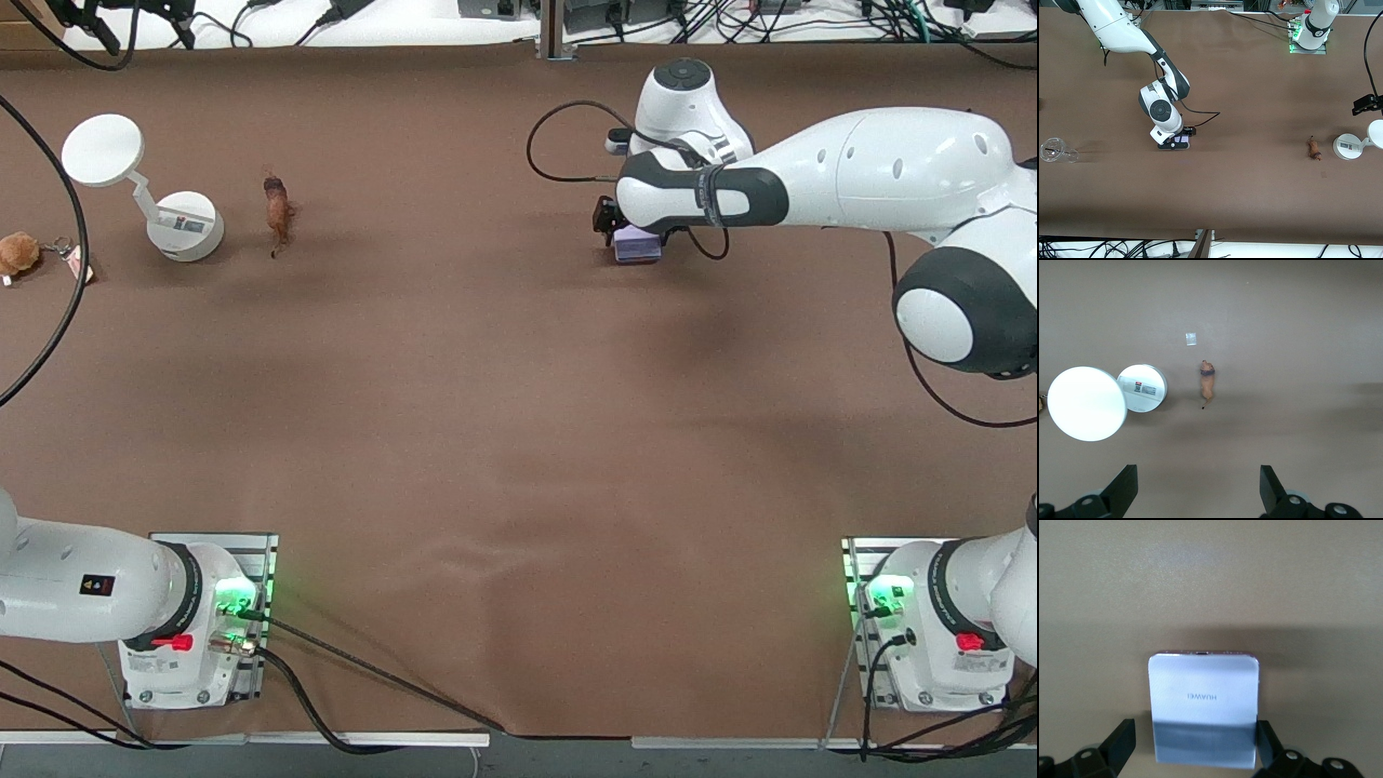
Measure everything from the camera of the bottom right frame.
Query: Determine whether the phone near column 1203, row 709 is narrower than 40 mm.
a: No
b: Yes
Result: a
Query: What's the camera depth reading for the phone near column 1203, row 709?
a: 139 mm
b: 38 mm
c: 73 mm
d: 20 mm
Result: a
